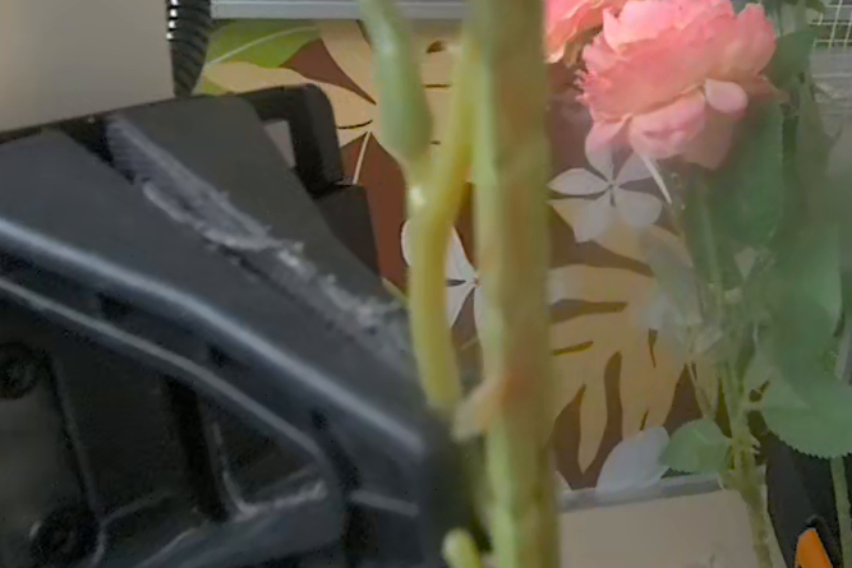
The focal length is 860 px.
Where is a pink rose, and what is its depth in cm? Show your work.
Location: (675, 60)
Endpoints: (584, 62), (769, 85)
Size in pixels = sqrt((769 - 584)**2 + (85 - 62)**2) = 186 px
Physical size ~ 6.7 cm
Distance = focal length * physical size / size in pixels = 860 * 6.7 / 186 = 31.0 cm
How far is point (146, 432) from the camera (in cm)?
11.3
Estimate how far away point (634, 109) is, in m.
0.301
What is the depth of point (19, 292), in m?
0.097
